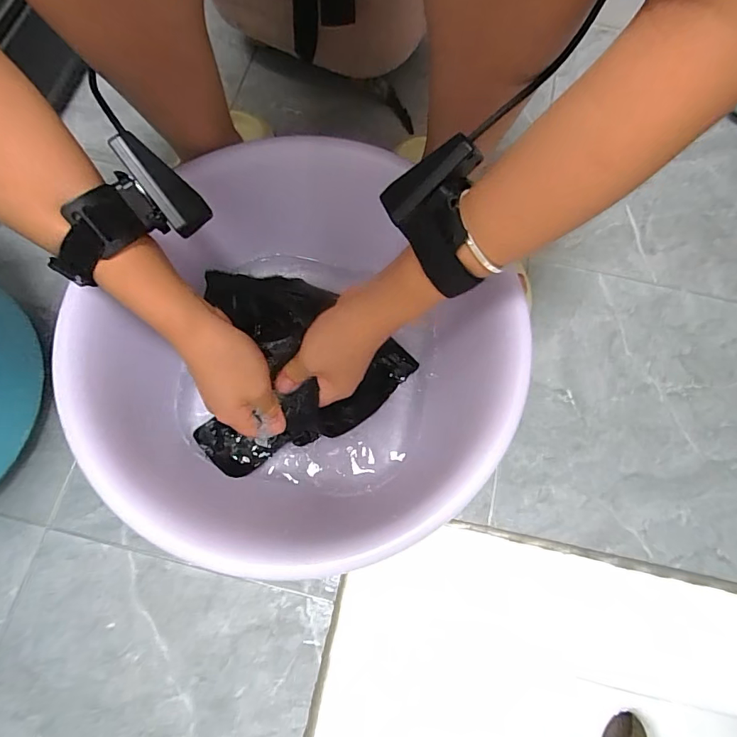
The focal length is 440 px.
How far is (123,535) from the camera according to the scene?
405mm

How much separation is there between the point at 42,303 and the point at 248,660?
0.410 meters

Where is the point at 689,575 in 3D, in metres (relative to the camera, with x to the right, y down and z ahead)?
(0.306, 0.197, 0.417)

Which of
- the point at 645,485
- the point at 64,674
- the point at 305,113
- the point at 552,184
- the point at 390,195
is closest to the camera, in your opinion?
the point at 552,184

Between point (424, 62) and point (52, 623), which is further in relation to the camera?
point (424, 62)

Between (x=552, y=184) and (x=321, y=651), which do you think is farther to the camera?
(x=321, y=651)

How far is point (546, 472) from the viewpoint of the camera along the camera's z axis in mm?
438

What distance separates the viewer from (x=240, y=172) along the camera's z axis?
40.9 centimetres

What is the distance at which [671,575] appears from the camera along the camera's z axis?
41.8 cm

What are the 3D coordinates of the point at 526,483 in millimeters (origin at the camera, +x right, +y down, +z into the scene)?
(157, 114, 435)

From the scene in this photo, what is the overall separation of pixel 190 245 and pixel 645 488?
1.664 feet

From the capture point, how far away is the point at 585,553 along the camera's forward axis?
41.7 cm

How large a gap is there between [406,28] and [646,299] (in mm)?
396

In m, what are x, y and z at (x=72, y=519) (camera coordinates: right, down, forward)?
(-0.276, 0.141, 0.409)

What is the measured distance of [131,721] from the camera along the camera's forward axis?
0.364m

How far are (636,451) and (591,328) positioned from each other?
0.453ft

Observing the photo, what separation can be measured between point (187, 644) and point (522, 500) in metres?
0.331

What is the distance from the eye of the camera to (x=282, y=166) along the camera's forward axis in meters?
0.409

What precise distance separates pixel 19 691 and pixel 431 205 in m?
0.514

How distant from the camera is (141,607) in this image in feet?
1.277

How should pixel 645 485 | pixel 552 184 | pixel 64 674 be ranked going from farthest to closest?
pixel 645 485 → pixel 64 674 → pixel 552 184

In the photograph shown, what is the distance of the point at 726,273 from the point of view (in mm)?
513

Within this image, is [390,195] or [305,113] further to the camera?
[305,113]
